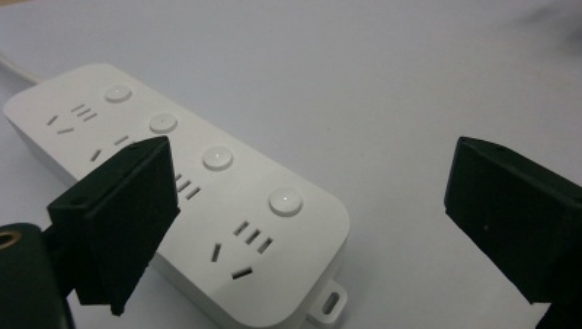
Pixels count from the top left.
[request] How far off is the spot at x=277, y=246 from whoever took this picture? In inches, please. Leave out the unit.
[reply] 5.1
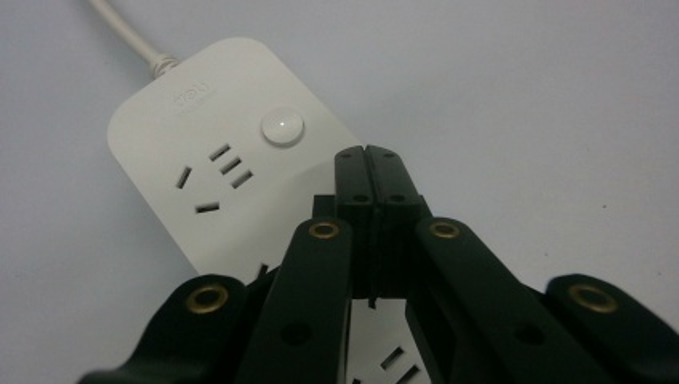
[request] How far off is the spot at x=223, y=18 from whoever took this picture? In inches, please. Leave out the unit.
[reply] 7.1
